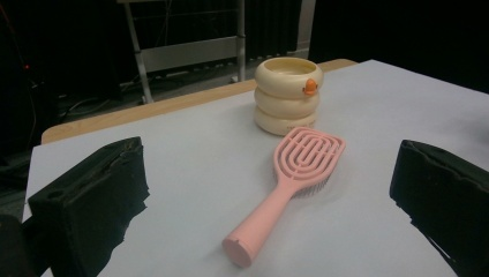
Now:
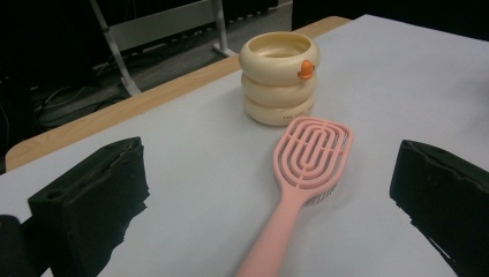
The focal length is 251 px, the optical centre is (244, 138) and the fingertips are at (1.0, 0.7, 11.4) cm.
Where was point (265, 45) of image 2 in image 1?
[278, 68]
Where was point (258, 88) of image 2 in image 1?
[268, 99]
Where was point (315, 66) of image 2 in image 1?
[318, 85]
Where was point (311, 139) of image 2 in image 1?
[309, 144]
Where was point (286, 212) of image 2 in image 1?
[279, 197]
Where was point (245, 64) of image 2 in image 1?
[259, 78]
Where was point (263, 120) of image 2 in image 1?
[269, 129]
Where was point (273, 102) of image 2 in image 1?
[280, 112]
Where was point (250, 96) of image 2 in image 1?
[260, 106]
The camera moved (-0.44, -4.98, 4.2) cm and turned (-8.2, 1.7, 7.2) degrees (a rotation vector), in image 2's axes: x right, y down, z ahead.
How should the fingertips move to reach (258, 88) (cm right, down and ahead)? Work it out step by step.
Same point in image 1: (268, 99)
Lens distortion: small
With the camera's turn undone = (268, 99) rotated by (8.2, -1.7, -7.2) degrees = (254, 59)
Shift in y = 59 − 88 = -29 px
Pixels from centre = 59 − 138 = -79 px
Depth = (focal length × move down − pixels from centre × move ahead) / shift = (251 × (-4.98) − (-79) × 4.2) / (-29) = (-1249.98 − (-331.8)) / (-29) = -918.18 / (-29) = 31.7 cm
Right of the camera = (x − centre x) × depth / focal length = (258 − 244) × 31.7 / 251 = 1.8 cm
Down from the camera = (y − centre y) × depth / focal length = (88 − 138) × 31.7 / 251 = -6.3 cm
Offset = (right, down, depth) − fingertips = (1.8, -6.3, 31.7) − (1.0, 0.7, 11.4) = (0.8, -7.0, 20.3) cm
Would the fingertips close on that exact spot? no
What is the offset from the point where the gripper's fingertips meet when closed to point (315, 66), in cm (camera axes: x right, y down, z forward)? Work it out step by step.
Same point in image 1: (318, 85)
Lens distortion: small
With the camera's turn undone = (318, 85) rotated by (8.2, -1.7, -7.2) degrees = (303, 38)
Shift in y = 38 − 66 = -28 px
Pixels from centre = 38 − 138 = -100 px
Depth = (focal length × move down − pixels from centre × move ahead) / shift = (251 × (-4.98) − (-100) × 4.2) / (-28) = (-1249.98 − (-420)) / (-28) = -829.98 / (-28) = 29.6 cm
Right of the camera = (x − centre x) × depth / focal length = (315 − 244) × 29.6 / 251 = 8.4 cm
Down from the camera = (y − centre y) × depth / focal length = (66 − 138) × 29.6 / 251 = -8.5 cm
Offset = (right, down, depth) − fingertips = (8.4, -8.5, 29.6) − (1.0, 0.7, 11.4) = (7.4, -9.2, 18.2) cm
Would the fingertips close on that exact spot? no
